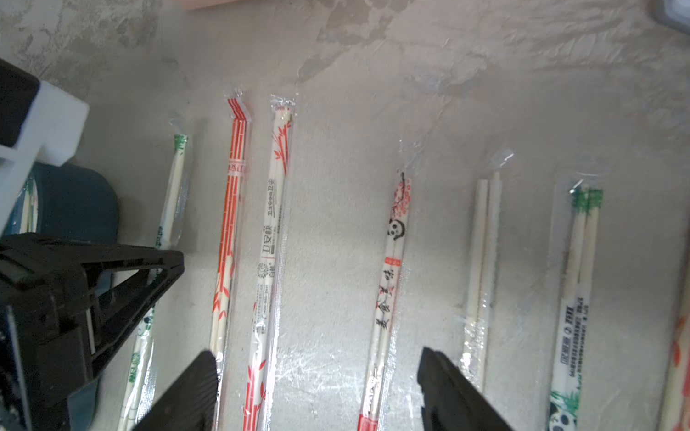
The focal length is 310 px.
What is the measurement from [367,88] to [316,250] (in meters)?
0.106

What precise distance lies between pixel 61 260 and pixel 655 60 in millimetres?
298

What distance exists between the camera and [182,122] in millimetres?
241

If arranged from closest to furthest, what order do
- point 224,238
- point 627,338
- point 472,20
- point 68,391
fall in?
point 68,391
point 627,338
point 472,20
point 224,238

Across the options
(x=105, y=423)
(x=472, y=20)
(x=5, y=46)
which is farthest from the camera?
(x=5, y=46)

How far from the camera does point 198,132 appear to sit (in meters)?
0.237

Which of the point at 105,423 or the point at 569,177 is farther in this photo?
the point at 105,423

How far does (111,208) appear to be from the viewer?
0.793ft

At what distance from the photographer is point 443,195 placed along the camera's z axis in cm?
19.0

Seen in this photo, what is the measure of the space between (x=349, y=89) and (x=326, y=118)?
0.024 meters

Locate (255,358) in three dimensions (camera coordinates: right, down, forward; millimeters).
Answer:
(-63, 92, 213)

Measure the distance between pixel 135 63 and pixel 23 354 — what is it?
0.790 ft

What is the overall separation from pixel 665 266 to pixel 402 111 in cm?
14.9

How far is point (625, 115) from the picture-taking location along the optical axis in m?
0.169

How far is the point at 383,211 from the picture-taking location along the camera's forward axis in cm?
19.8

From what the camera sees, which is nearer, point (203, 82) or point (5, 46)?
point (203, 82)

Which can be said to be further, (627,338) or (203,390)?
(627,338)

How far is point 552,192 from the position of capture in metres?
0.176

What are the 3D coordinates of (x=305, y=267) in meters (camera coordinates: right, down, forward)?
(-0.028, 0.032, 0.210)

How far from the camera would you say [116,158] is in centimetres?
25.9

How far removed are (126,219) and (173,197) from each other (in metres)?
0.055

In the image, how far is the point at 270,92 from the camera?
221 millimetres

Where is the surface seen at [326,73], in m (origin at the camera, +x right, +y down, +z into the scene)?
(-0.014, -0.093, 0.211)
